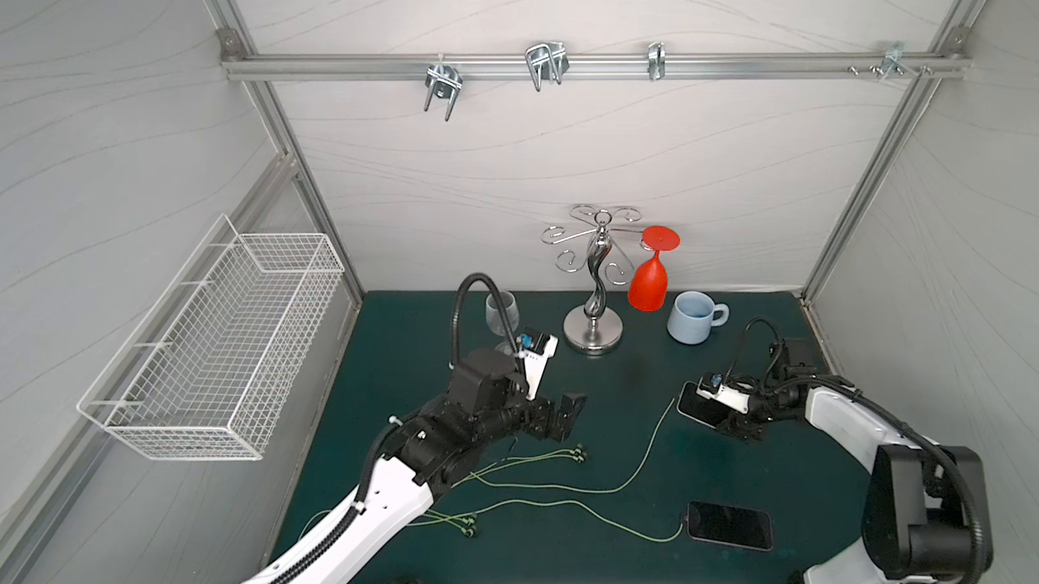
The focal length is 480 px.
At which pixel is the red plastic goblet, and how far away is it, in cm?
(649, 281), 99.3 cm
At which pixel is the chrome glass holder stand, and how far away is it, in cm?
(596, 330), 115.8 cm
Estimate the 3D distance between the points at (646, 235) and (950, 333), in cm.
55.7
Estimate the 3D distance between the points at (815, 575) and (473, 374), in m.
0.542
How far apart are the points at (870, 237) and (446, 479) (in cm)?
102.1
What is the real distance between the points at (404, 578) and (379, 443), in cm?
28.6
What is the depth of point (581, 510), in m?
0.886
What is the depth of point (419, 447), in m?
0.513
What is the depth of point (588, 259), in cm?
97.4
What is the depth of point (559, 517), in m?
0.877
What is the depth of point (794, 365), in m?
0.750
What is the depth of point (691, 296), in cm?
112.6
